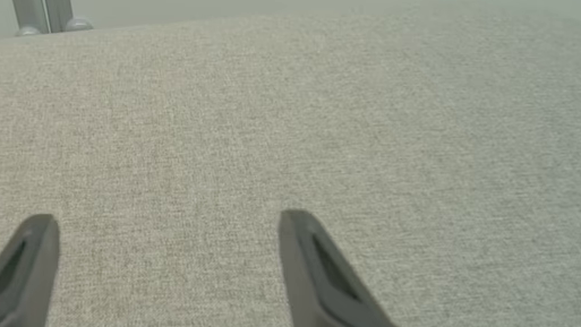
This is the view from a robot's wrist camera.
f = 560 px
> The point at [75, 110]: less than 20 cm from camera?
No.
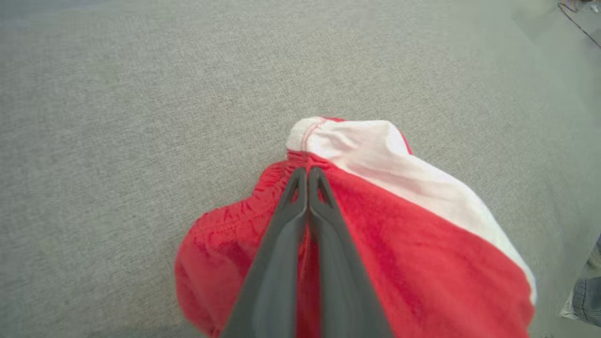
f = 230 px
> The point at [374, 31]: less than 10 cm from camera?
No.
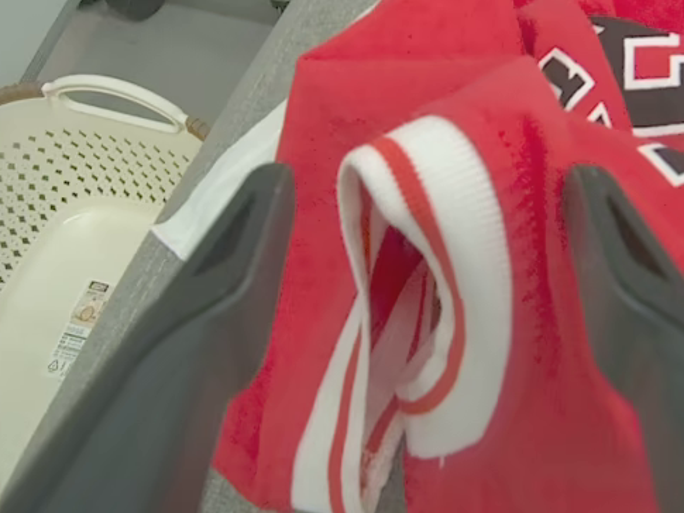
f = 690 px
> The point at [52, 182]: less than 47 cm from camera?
No.
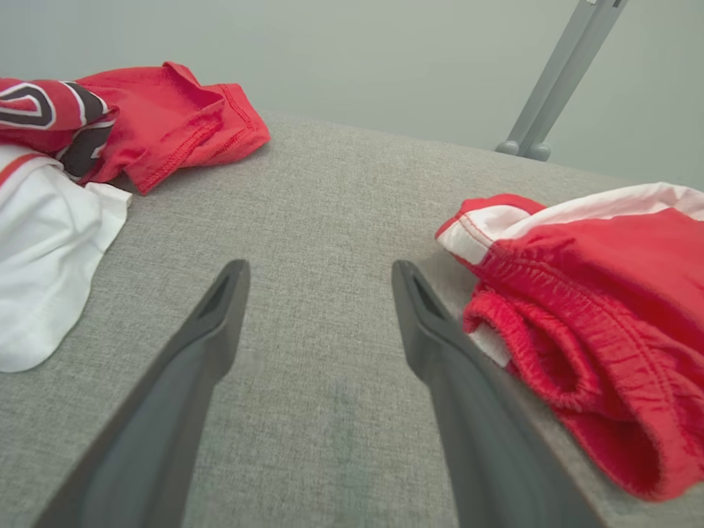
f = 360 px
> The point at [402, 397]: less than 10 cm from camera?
No.
